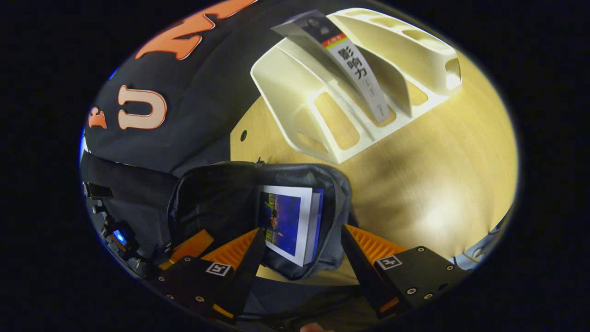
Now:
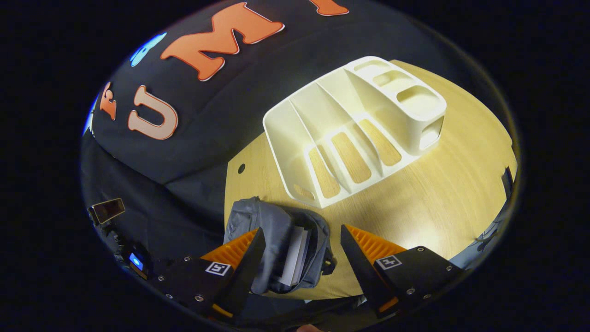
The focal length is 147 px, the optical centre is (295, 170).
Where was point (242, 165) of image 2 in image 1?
[243, 132]
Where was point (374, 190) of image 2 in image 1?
[402, 134]
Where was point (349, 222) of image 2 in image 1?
[377, 179]
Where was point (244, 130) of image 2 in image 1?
[240, 97]
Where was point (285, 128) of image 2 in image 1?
[280, 78]
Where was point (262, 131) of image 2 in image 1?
[259, 93]
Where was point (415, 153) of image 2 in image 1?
[442, 92]
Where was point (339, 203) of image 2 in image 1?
[360, 154]
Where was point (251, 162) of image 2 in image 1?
[252, 126]
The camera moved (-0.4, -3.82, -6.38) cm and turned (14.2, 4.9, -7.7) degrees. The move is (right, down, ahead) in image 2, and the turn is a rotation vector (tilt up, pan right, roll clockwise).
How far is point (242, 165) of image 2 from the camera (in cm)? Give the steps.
Match in image 1: (243, 132)
Lens distortion: too large to triangulate
Depth by eye ≈ 65.6 cm
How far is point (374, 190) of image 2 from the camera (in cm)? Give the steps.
Match in image 1: (402, 134)
Lens distortion: too large to triangulate
Depth by eye ≈ 27.0 cm
